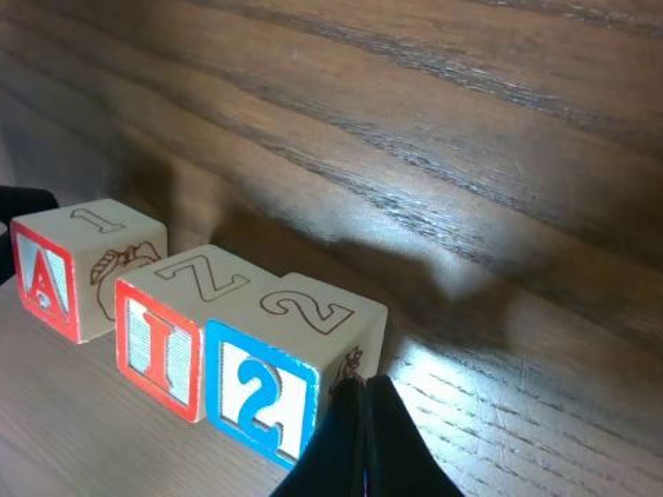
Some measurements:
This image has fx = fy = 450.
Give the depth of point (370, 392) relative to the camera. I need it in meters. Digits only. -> 0.084
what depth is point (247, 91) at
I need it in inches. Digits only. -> 4.4
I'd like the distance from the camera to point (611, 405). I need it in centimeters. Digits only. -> 8.5
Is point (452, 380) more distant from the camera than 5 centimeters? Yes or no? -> yes
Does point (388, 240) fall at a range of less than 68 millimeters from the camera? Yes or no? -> no
